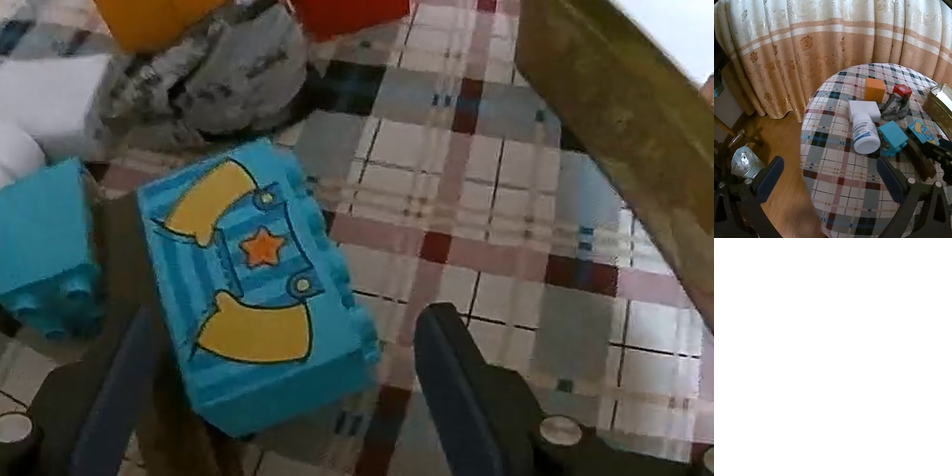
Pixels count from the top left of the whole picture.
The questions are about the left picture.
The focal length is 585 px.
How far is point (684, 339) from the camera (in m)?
0.123
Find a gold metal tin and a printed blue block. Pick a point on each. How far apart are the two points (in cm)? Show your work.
Gold metal tin: at (636, 117), depth ≈ 13.1 cm
Printed blue block: at (257, 280), depth ≈ 13.0 cm
Offset across the image ≈ 10.4 cm
Depth offset = 13.1 - 13.0 = 0.1 cm
Distance = √(offset across the image² + depth offset²) = √(10.4² + 0.1²) = 10.4 cm
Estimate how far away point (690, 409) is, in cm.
11.2
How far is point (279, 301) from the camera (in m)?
0.125
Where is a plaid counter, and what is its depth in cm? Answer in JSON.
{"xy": [466, 232], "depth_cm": 15.9}
